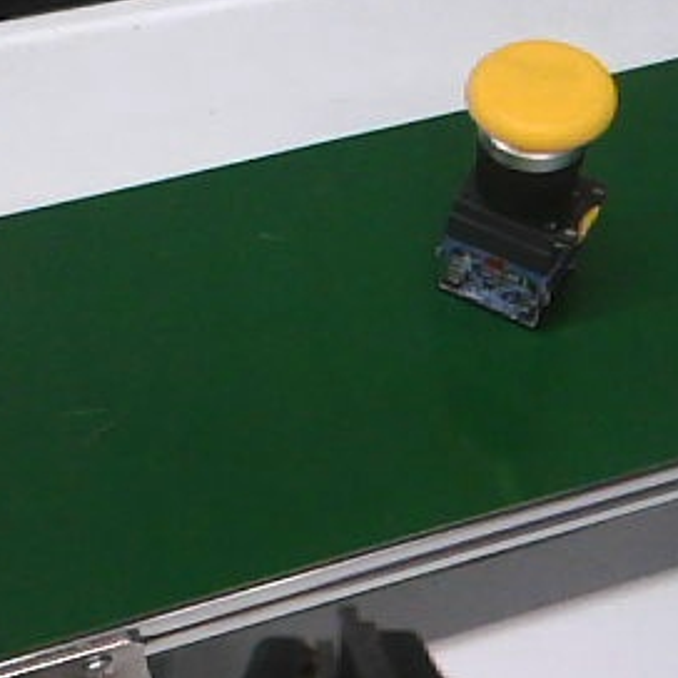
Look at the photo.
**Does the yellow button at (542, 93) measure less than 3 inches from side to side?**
Yes.

